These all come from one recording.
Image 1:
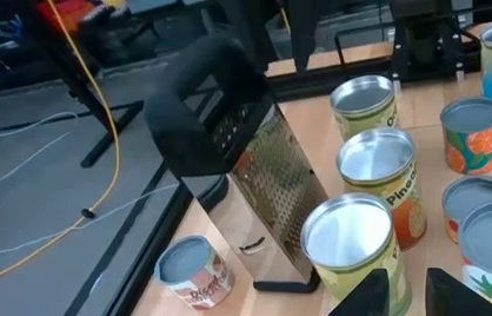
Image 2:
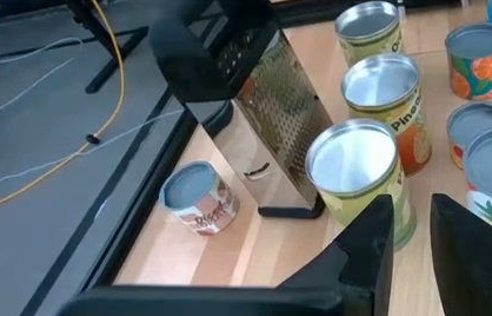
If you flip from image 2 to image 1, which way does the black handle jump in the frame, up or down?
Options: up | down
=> down
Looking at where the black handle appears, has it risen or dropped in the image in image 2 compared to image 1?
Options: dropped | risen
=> risen
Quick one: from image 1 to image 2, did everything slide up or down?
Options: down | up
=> up
